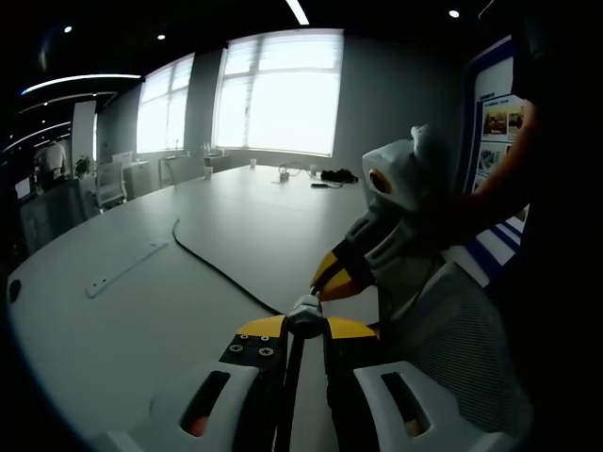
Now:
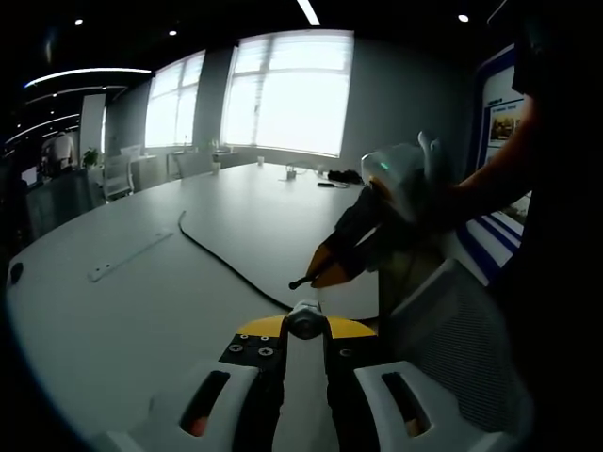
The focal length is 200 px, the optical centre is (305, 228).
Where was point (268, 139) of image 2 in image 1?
[259, 141]
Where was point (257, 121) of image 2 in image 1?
[248, 123]
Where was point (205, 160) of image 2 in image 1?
[197, 164]
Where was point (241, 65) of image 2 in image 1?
[231, 67]
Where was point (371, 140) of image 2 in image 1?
[363, 138]
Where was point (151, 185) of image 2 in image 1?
[144, 193]
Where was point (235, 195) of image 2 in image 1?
[228, 199]
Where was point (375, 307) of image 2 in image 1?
[375, 311]
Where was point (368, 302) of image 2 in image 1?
[367, 305]
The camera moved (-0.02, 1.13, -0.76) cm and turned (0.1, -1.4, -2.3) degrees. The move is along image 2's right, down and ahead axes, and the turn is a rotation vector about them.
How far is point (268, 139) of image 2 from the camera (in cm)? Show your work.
Match in image 1: (259, 141)
Lens distortion: too large to triangulate
Depth by eye ~ 252.9 cm
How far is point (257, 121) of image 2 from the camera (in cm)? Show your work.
Match in image 1: (248, 123)
Lens distortion: too large to triangulate
Depth by eye ~ 247.3 cm
